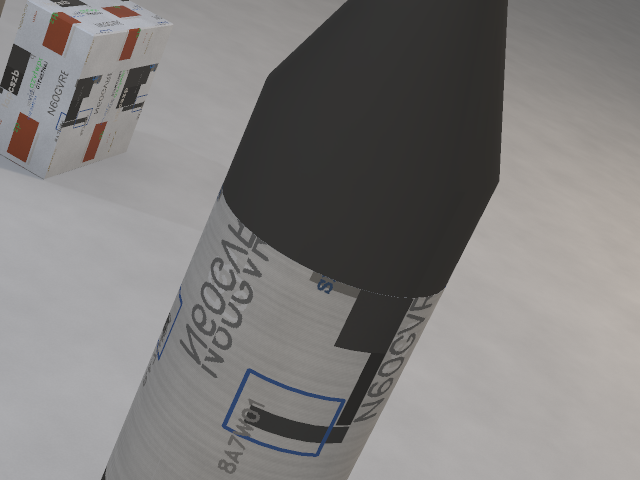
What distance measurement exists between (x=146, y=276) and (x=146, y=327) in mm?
53

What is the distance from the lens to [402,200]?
0.323m

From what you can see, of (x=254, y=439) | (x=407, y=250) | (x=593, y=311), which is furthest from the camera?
(x=593, y=311)

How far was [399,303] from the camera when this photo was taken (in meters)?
0.341

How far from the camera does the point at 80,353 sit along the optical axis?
532 mm

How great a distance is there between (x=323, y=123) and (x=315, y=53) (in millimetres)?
23

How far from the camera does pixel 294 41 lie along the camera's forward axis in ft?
3.964

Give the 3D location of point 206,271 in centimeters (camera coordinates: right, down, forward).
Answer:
(-3.4, 0.9, 35.3)

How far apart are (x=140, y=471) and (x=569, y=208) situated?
0.759 m

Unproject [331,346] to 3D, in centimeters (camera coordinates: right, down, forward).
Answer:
(0.3, 3.1, 34.0)

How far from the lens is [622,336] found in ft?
2.731

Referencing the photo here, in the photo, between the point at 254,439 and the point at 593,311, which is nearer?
the point at 254,439

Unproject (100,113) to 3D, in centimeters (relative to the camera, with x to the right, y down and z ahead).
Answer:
(-13.0, -7.5, 69.9)

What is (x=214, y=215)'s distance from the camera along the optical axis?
357 millimetres

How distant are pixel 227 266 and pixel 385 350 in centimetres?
5.3

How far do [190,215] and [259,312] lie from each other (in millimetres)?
383

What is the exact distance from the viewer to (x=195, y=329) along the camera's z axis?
0.355m

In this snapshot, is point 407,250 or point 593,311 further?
point 593,311

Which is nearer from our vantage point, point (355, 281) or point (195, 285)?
point (355, 281)

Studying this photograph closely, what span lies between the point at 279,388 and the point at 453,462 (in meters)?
0.256

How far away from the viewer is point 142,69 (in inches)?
28.38

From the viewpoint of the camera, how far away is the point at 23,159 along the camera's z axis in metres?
0.678

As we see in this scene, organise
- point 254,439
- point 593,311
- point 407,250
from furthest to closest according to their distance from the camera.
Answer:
point 593,311, point 254,439, point 407,250
